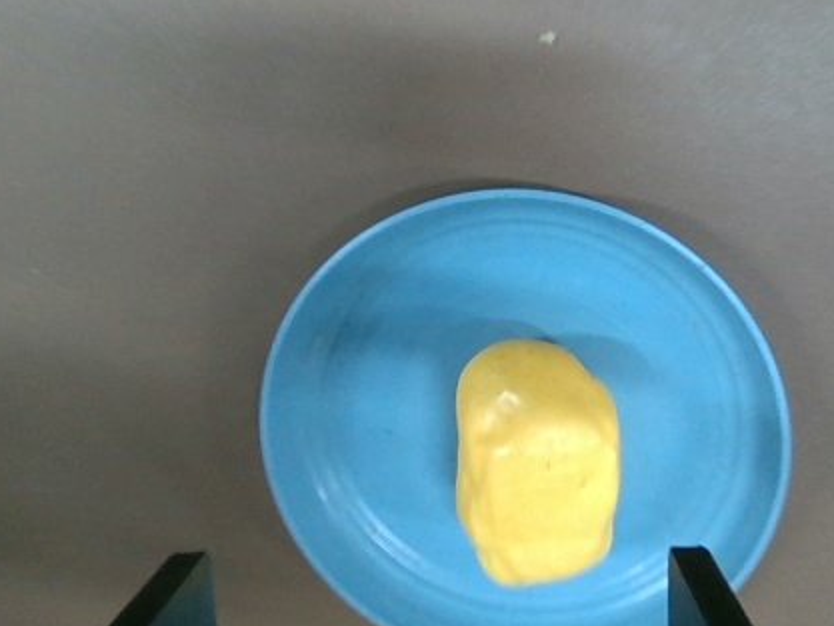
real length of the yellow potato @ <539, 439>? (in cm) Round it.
9
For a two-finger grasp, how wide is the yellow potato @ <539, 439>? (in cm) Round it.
6
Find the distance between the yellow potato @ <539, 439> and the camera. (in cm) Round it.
27
